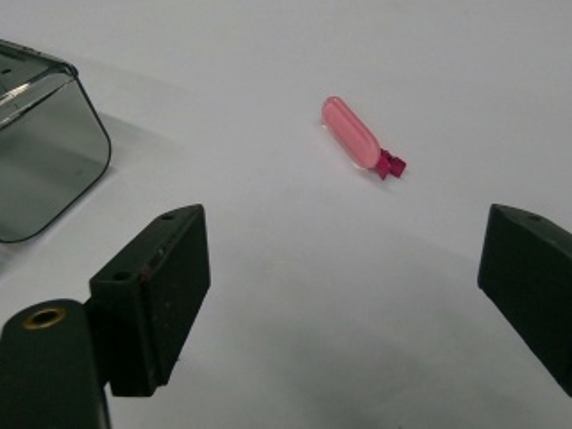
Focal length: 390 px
Is it the case that point column 108, row 33 lies farther from the camera than the pink capsule near column 356, row 136?
[A] No
[B] Yes
-> [B] Yes
Point column 354, row 412 nearer to the lens than point column 344, row 270?
[A] Yes
[B] No
-> [A] Yes
What's the straight distance from point column 265, row 174 over to the pink capsule near column 356, row 136?
[A] 6.2cm
[B] 8.7cm
[C] 12.2cm
[D] 4.4cm
-> [D] 4.4cm
Which is closest to the camera between point column 2, row 95 and point column 265, row 174?
[A] point column 2, row 95
[B] point column 265, row 174
-> [A] point column 2, row 95
Between point column 70, row 185 and point column 111, row 351, which is further from where the shot was taken?
[A] point column 111, row 351
[B] point column 70, row 185
-> [B] point column 70, row 185
how far apart point column 70, row 185 and point column 344, row 270
[A] 6.7cm
[B] 12.0cm
-> [B] 12.0cm
Point column 108, row 33 from point column 354, row 412, distance?
[A] 13.1cm
[B] 57.1cm
[C] 27.3cm
-> [C] 27.3cm
